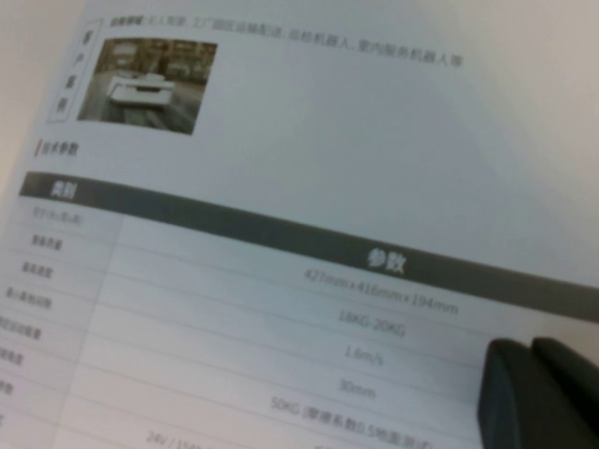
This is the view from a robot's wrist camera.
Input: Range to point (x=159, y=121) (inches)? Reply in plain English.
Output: Along the camera's viewing axis, point (x=159, y=121) is 6.7 in out.
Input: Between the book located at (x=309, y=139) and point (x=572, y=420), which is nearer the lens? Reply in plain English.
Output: Looking at point (x=572, y=420) and the book located at (x=309, y=139), what sits nearer the lens is point (x=572, y=420).
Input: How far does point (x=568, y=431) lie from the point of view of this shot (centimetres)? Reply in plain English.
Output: Relative to the camera, point (x=568, y=431) sits at a depth of 8.4 cm.
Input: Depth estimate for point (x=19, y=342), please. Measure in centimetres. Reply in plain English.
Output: From the lens, point (x=19, y=342) is about 16.4 cm away.
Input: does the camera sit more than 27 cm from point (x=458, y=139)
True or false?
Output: false
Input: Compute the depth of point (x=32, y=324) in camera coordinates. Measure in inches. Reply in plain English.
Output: The camera is separated from point (x=32, y=324) by 6.5 in.
